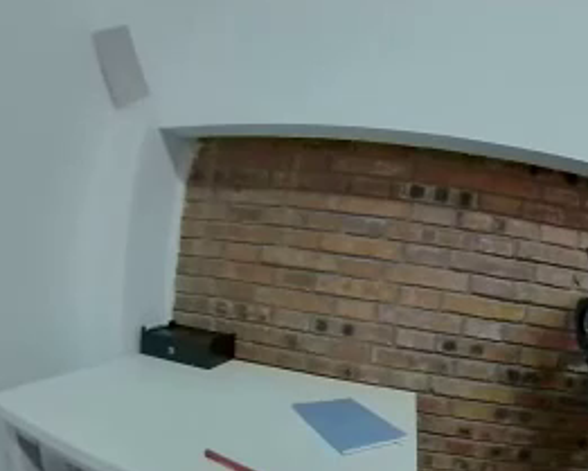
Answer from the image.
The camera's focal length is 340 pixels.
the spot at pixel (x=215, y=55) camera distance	104 centimetres
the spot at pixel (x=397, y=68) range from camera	85 centimetres
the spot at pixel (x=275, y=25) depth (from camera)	98 centimetres
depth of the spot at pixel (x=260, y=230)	106 centimetres
